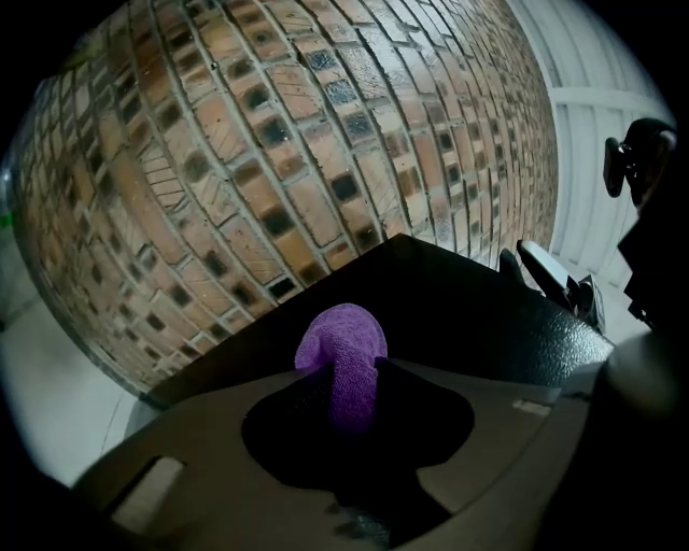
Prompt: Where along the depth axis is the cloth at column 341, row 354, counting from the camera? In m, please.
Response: about 0.094 m

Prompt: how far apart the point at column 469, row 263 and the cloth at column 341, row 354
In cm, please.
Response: about 16.9 cm

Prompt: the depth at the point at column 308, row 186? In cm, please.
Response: about 22.6 cm

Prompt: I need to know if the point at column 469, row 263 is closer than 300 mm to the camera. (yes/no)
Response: yes

